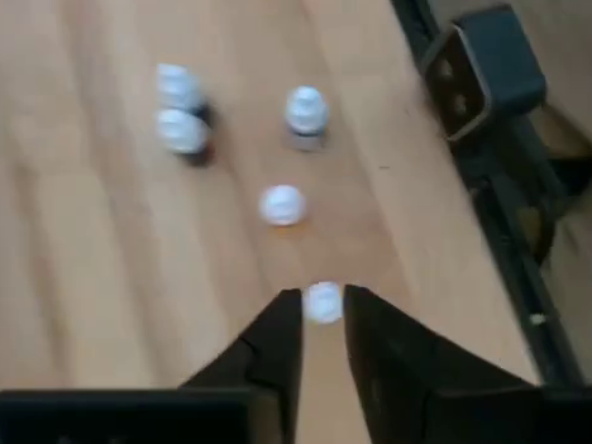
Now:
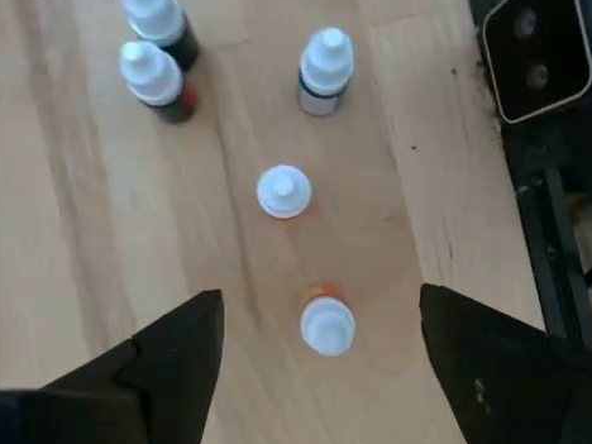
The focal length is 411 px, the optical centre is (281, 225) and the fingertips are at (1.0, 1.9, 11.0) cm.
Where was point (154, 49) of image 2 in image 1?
[185, 114]
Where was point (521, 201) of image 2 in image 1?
[475, 201]
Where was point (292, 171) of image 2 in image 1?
[289, 189]
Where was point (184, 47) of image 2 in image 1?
[205, 111]
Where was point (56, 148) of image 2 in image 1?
[110, 193]
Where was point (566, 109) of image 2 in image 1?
[481, 125]
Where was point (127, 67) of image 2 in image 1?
[163, 128]
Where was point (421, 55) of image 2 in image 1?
[379, 99]
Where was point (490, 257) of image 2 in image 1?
[455, 247]
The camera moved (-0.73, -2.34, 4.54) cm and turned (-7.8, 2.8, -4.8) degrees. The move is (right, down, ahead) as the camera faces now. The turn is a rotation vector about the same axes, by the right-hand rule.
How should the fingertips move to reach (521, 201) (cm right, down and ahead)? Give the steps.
Match in image 1: (475, 201)
Lens distortion: small
With the camera's turn undone = (475, 201) rotated by (7.8, -2.8, 4.8) degrees = (457, 161)
Disparity in x = 457 - 521 = -64 px
Pixels from centre = 457 - 281 = 176 px
Depth = (focal length * move right - pixels from centre * move ahead) / disparity = (411 * (-0.73) - 176 * 4.54) / (-64) = (-300.03 - 799.04) / (-64) = -1099.07 / (-64) = 17.2 cm
Right of the camera ≈ 10.2 cm
Down from the camera ≈ -1.0 cm
From the fingertips = (right, down, depth) - fingertips = (10.2, -1.0, 17.2) - (1.0, 1.9, 11.0) = (9.2, -2.9, 6.2) cm
If I closed now, would that point be between the fingertips? no
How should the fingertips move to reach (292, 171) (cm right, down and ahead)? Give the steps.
Match in image 1: (289, 189)
Lens distortion: small
With the camera's turn undone = (289, 189) rotated by (7.8, -2.8, 4.8) degrees = (274, 132)
Disparity in y = 132 - 171 = -39 px
Pixels from centre = 132 - 225 = -93 px
Depth = (focal length * move down - pixels from centre * move ahead) / disparity = (411 * (-2.34) - (-93) * 4.54) / (-39) = (-961.74 - (-422.22)) / (-39) = -539.52 / (-39) = 13.8 cm
Right of the camera = (x - centre x) * depth / focal length = (292 - 281) * 13.8 / 411 = 0.4 cm
Down from the camera = (y - centre y) * depth / focal length = (171 - 225) * 13.8 / 411 = -1.8 cm
From the fingertips = (right, down, depth) - fingertips = (0.4, -1.8, 13.8) - (1.0, 1.9, 11.0) = (-0.6, -3.7, 2.8) cm
If I closed now, would that point be between the fingertips? no
